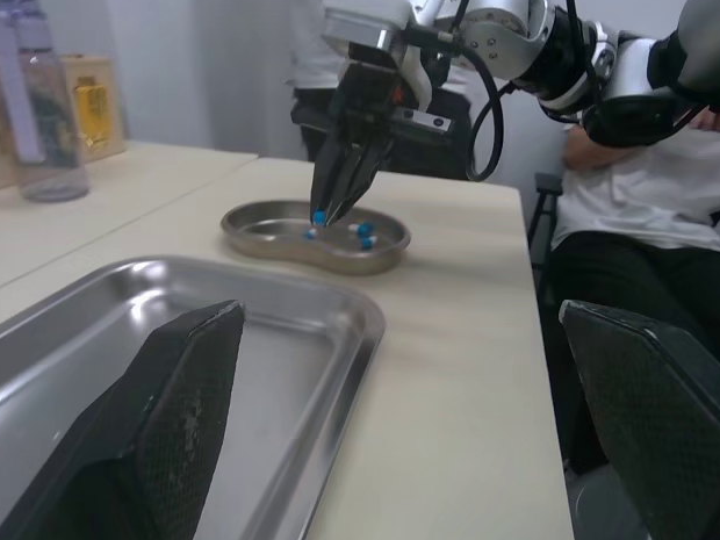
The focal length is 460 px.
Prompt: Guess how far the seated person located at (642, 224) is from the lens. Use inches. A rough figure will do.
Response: It's roughly 44in from the lens.

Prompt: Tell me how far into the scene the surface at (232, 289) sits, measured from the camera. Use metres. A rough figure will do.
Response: It's roughly 0.33m from the lens.

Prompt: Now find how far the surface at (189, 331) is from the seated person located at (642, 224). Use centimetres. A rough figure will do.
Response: Around 126cm, point to point.

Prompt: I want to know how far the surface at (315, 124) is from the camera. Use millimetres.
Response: The camera is 327mm from the surface at (315, 124).

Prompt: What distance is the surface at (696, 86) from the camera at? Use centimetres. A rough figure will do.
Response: The depth is 31cm.

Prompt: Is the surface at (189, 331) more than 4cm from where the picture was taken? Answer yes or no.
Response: yes

